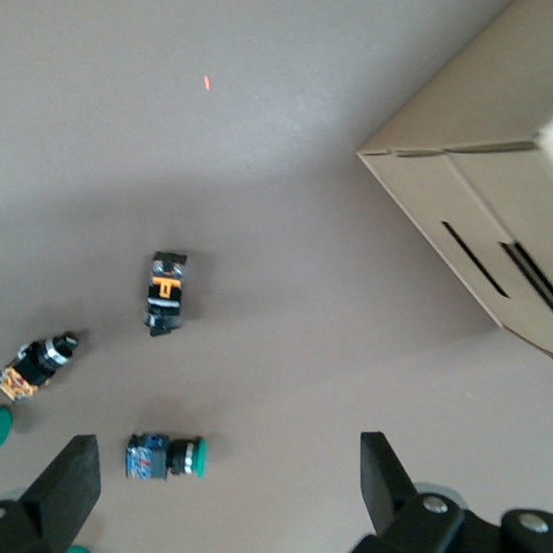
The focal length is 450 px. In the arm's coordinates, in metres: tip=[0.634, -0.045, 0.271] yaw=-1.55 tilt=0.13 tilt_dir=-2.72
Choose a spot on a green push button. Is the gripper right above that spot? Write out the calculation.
Green push button: at (165, 455)
Spot straight below the gripper: (230, 273)
Gap right in the picture ≈ -0.069 m
Gap up in the picture ≈ -0.178 m
Picture right, in the arm's axes = (cos(yaw), sin(yaw)) = (cos(-1.55), sin(-1.55)) = (0.021, -1.000)
Picture up, in the arm's axes = (-sin(yaw), cos(yaw)) = (1.000, 0.021)
Move = gap right × picture right + gap up × picture up = -0.069 × (0.021, -1.000) + (-0.178) × (1.000, 0.021) = (-0.179, 0.065) m
Target = tip + move = (0.634, -0.045) + (-0.179, 0.065) = (0.455, 0.020) m
Length of the move = √((-0.179)² + 0.065²) = 0.190 m
Lined up (within 0.02 m)? 0.190 ≥ 0.02, so no
